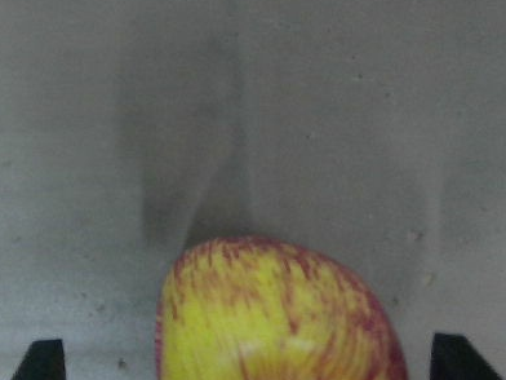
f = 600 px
To aim straight at the apple, how far up or down in the gripper's frame should the gripper travel? Answer: 1.9 centimeters up
Need the left-right offset of the apple wrt the fingertips. Answer: 0.4 centimeters to the right
